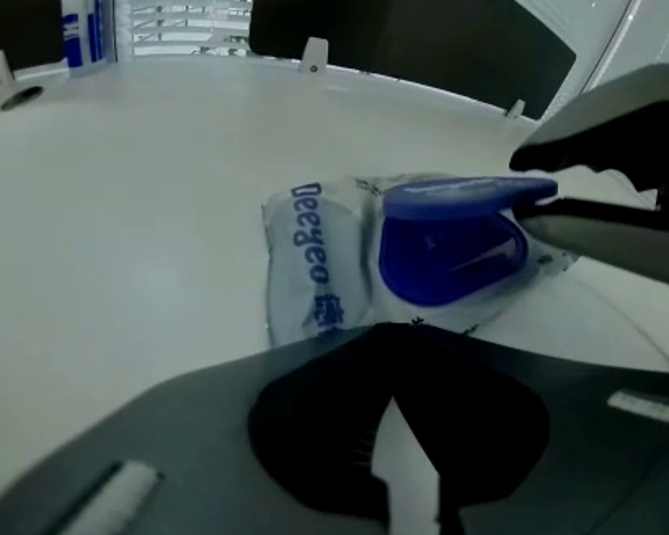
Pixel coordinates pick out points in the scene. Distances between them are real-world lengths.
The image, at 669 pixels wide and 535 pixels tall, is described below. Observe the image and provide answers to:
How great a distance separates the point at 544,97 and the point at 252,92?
72.1 centimetres

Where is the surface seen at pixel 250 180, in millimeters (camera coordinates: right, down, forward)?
(-64, -62, 176)

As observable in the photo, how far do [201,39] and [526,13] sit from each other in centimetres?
61.2

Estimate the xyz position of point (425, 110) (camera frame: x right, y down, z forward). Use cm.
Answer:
(13.5, -24.5, 31.3)

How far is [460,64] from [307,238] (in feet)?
1.609

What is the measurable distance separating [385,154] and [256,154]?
0.412 feet

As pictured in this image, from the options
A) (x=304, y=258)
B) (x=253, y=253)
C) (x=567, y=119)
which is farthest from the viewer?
(x=253, y=253)

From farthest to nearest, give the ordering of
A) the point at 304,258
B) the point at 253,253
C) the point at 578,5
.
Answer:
the point at 578,5
the point at 253,253
the point at 304,258

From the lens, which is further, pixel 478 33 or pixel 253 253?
pixel 478 33

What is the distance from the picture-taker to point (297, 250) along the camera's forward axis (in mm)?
121

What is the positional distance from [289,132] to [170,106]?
127 mm

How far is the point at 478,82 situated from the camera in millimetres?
360

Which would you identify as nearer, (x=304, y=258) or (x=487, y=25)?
(x=304, y=258)

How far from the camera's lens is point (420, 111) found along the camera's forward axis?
0.999 feet

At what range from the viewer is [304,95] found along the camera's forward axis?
262 millimetres

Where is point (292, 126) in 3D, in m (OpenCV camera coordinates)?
(-0.046, -0.136, 0.220)

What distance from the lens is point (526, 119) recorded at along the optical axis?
0.454 meters

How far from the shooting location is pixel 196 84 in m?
0.233

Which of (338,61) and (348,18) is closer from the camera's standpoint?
(348,18)

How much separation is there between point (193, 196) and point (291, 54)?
302 mm

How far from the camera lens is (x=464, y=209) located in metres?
0.088

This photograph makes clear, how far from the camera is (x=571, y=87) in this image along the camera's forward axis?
15.16 inches

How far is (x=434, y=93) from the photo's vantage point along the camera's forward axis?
0.376 meters
